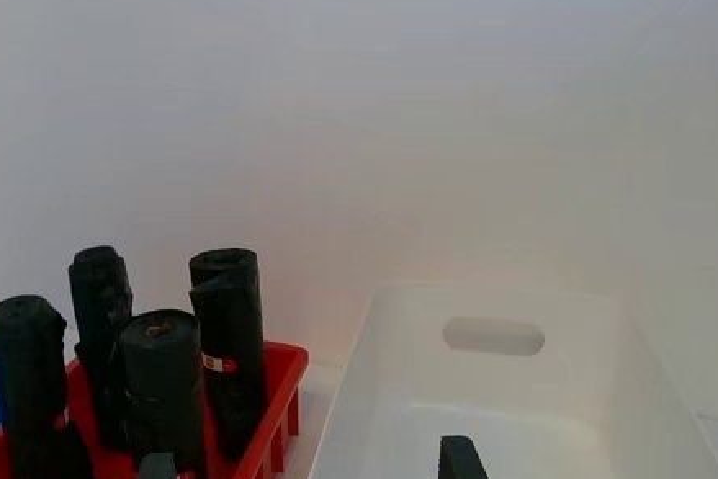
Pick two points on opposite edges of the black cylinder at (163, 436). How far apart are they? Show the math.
Actual span ≈ 4.1 cm
Opposite edges: (130, 439), (204, 433)
Apparent span = √((204 - 130)² + (439 - 433)²) = 74 px
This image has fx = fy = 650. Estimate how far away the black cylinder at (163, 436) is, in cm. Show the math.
Depth = focal length × actual span / apparent span = 650 × 4.1 / 74 = 36.0 cm
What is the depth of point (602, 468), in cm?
46.7
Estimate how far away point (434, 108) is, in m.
0.510
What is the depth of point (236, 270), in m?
0.430
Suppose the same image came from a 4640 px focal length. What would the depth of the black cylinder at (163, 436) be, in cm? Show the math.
Depth = focal length × actual span / apparent span = 4640 × 4.1 / 74 = 257.1 cm
